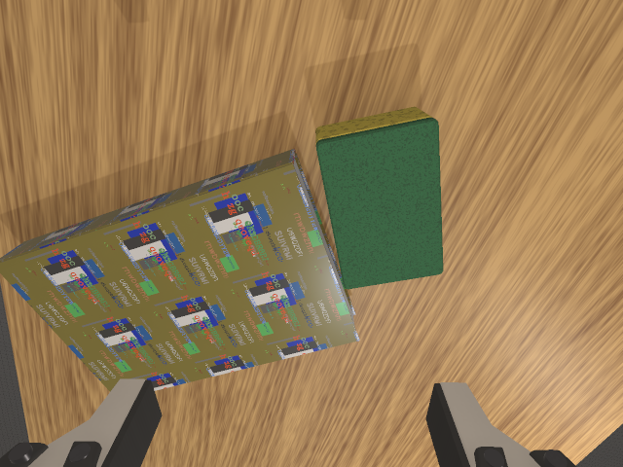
- How much farther from the viewer is the surface at <467, 333> than the book at <192, 279>?
- 6.1 cm.
- Can you tell me which is farther away, the surface at <618, 404> or the sponge at <384, 196>?
- The surface at <618, 404>.
- What's the depth to the surface at <317, 188>?
- 23.0 cm.
- Seen from the camera, which is farther off, the surface at <71, 311> or the surface at <495, 349>?
- The surface at <495, 349>.
- Measure the straight-line distance from the book at <192, 279> to the sponge at <384, 196>.
- 13.4 cm.
- What depth would a depth sensor at the camera report for the surface at <612, 405>?
- 33.4 cm.
- Let me know the depth of the surface at <542, 381>.
- 31.9 cm.
